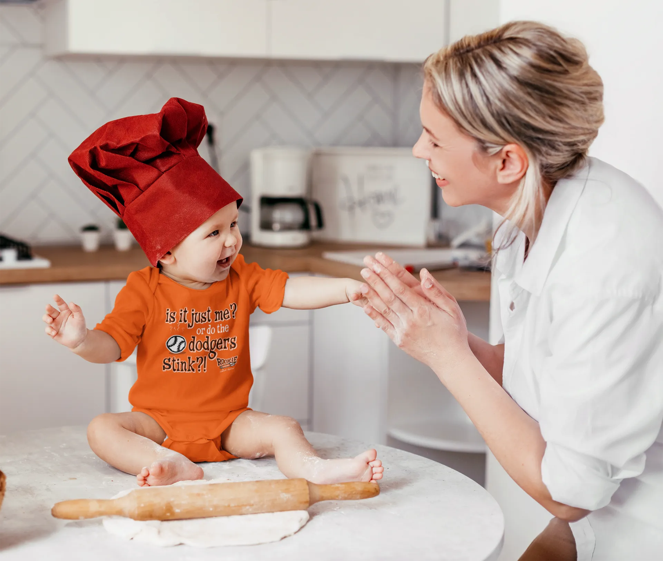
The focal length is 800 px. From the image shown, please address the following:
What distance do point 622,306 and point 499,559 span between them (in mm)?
1154

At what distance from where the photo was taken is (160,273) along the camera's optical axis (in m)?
1.32

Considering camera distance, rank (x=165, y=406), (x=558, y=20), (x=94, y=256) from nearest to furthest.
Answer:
(x=165, y=406) < (x=558, y=20) < (x=94, y=256)

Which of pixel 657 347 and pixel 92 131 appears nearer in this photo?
pixel 657 347

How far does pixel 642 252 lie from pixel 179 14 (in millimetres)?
1818

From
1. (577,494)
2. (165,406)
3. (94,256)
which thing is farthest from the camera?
(94,256)

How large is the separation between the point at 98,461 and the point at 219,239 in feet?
1.29

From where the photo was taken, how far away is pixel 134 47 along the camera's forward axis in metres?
2.42

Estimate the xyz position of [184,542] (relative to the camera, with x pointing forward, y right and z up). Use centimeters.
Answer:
(95, -18, -31)

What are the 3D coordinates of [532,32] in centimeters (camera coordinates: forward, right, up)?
(109, 28, 34)

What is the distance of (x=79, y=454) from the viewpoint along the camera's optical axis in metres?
1.27

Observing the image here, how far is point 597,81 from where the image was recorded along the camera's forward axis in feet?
3.64

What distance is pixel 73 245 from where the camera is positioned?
2.81 meters

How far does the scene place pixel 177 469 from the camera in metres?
1.13

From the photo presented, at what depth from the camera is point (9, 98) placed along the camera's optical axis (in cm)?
267

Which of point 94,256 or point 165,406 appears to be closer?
point 165,406

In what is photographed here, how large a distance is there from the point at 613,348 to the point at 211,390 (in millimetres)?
618

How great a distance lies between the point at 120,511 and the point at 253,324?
1544 millimetres

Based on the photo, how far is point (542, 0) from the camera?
179cm

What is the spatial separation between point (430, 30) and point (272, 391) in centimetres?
132

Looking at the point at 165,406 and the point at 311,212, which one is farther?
the point at 311,212

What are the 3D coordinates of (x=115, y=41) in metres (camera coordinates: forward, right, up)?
(2.39, -0.65, 0.72)

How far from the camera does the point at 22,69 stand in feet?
8.79
